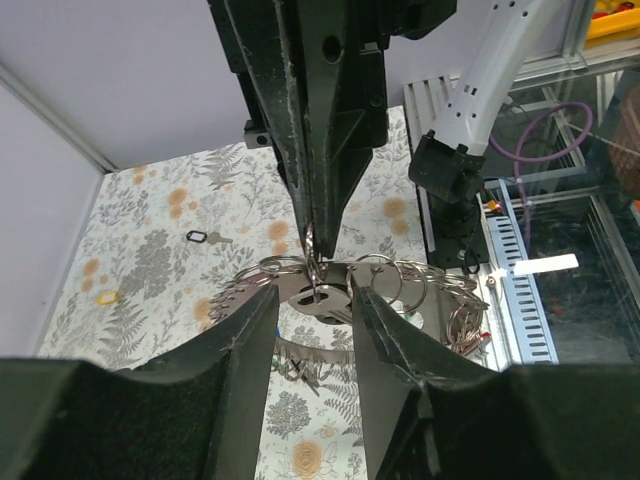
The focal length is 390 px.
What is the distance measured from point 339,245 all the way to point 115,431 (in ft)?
1.959

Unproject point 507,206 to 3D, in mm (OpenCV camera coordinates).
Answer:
(280, -59, 586)

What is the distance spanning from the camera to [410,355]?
81 mm

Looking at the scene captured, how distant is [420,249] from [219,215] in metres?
0.384

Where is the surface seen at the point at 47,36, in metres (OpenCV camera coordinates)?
(-0.494, -0.375, 0.692)

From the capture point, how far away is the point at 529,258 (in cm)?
53.4

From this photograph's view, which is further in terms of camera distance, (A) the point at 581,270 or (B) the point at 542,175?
(B) the point at 542,175

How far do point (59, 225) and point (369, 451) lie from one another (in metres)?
0.928

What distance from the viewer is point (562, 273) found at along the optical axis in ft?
1.679

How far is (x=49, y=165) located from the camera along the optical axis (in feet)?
2.700

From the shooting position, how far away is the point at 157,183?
852 mm

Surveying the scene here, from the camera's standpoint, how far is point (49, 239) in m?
0.798

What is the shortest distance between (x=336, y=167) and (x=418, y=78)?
681 mm

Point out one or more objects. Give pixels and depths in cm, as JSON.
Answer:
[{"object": "black-tagged key", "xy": [201, 237], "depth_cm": 73.0}]

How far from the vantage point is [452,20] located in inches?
26.42

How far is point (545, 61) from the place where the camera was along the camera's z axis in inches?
27.76

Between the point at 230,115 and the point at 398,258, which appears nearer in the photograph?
the point at 398,258

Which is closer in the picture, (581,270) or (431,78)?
(581,270)
